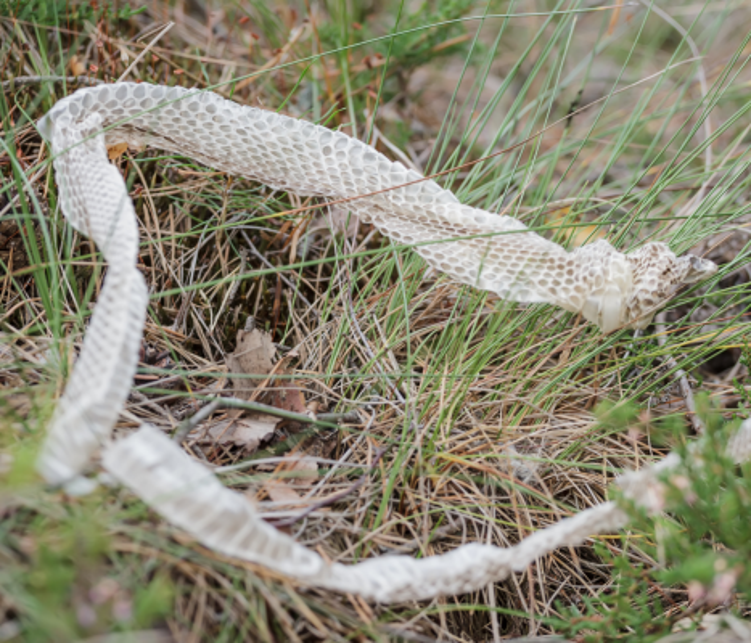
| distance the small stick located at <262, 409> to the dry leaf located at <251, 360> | 2.4 in |
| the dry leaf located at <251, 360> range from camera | 19.0 in |
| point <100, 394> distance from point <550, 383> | 8.9 in |
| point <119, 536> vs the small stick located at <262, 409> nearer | point <119, 536> |
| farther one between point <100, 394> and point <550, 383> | point <550, 383> |
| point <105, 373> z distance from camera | 14.1 in |
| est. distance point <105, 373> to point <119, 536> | 2.5 in |
